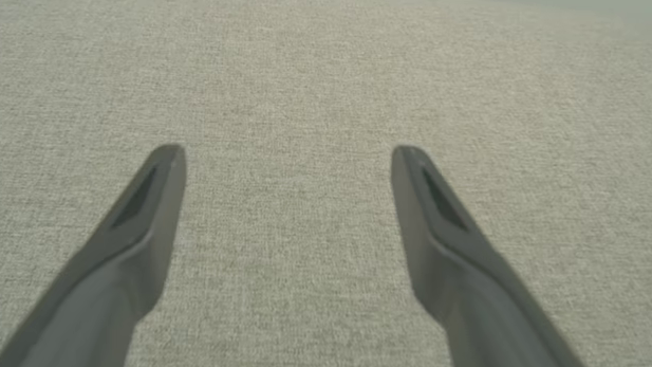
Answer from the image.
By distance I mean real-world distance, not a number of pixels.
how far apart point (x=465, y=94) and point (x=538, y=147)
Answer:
The distance from point (x=465, y=94) to point (x=538, y=147) is 0.050 meters.
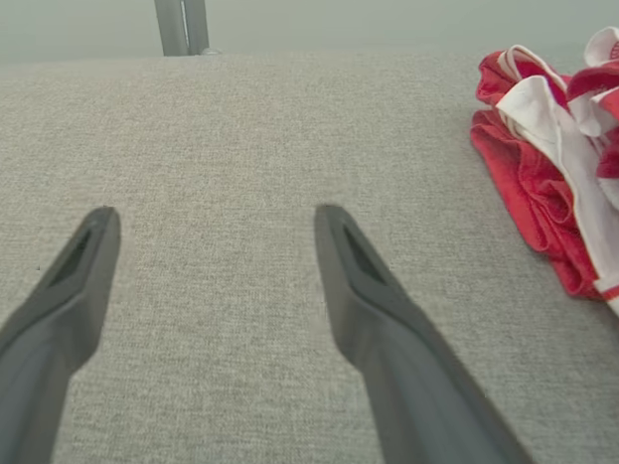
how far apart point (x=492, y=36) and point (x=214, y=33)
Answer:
The distance from point (x=492, y=36) to point (x=214, y=33) is 0.351 meters.
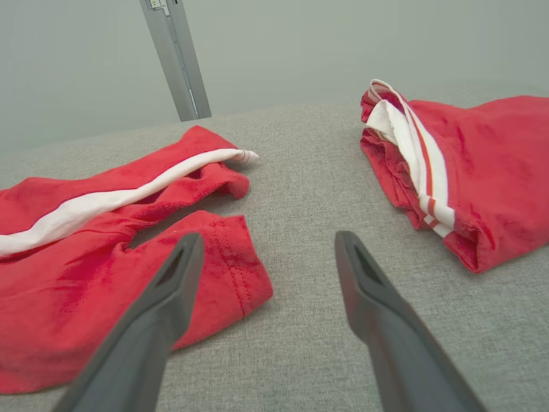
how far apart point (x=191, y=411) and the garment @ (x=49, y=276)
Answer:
The distance from point (x=191, y=411) to the garment @ (x=49, y=276) is 0.102 meters.
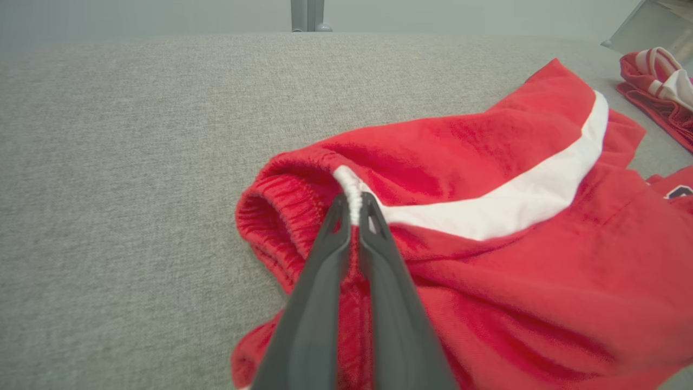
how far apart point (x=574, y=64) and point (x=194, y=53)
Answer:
The distance from point (x=574, y=64) to point (x=194, y=53) is 0.397 meters.
